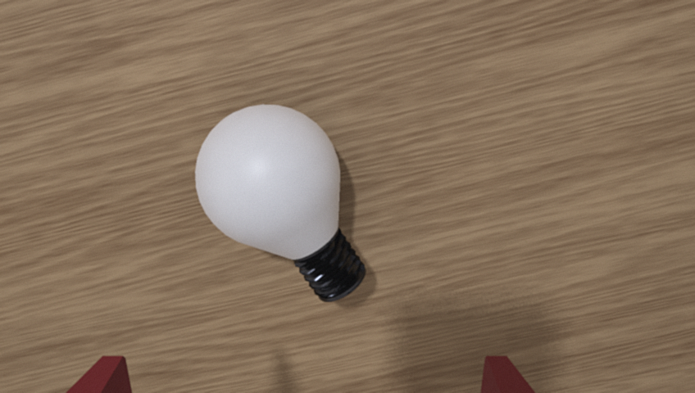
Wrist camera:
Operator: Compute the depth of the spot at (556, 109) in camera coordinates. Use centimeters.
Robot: 26.6
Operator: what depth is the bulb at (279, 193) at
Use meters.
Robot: 0.214
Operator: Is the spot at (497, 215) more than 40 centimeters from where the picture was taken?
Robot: No
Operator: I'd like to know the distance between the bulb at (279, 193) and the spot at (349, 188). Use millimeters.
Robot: 68
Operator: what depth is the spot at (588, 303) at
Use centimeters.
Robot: 30.6
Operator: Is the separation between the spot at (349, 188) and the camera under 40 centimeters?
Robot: Yes
